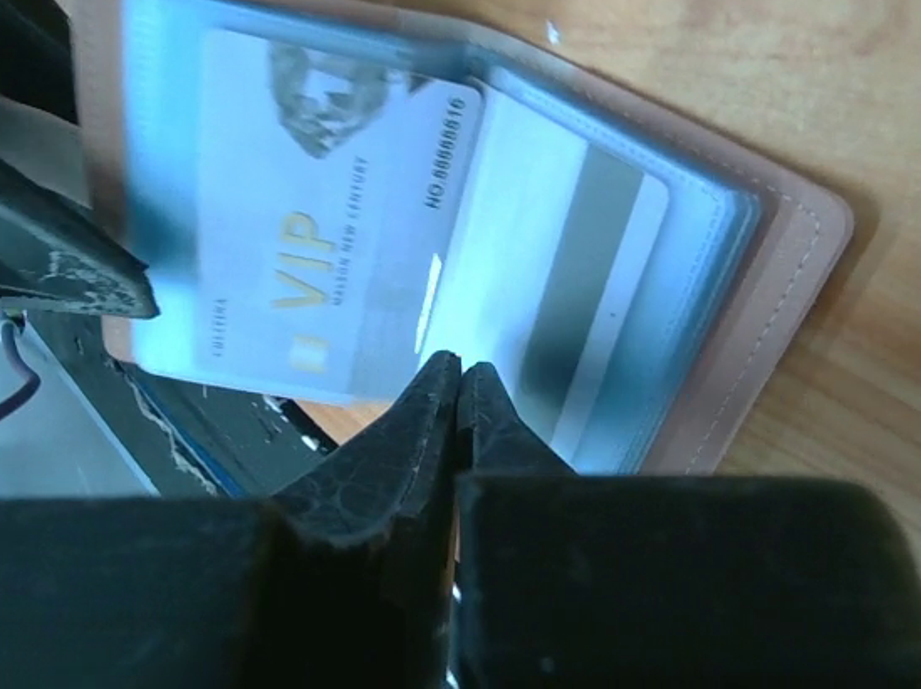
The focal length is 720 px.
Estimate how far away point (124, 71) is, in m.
0.140
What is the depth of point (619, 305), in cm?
13.2
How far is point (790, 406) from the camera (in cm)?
12.8
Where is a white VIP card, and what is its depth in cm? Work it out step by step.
Location: (338, 134)
Opposite edges: (199, 199), (444, 254)
Span in pixels = √((444 - 199)² + (254 - 199)²) = 251 px
Actual span ≈ 5.4 cm
Distance = focal length × actual span / span in pixels = 720 × 5.4 / 251 = 15.5 cm
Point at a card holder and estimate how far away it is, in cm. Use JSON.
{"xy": [782, 248], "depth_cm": 11.7}
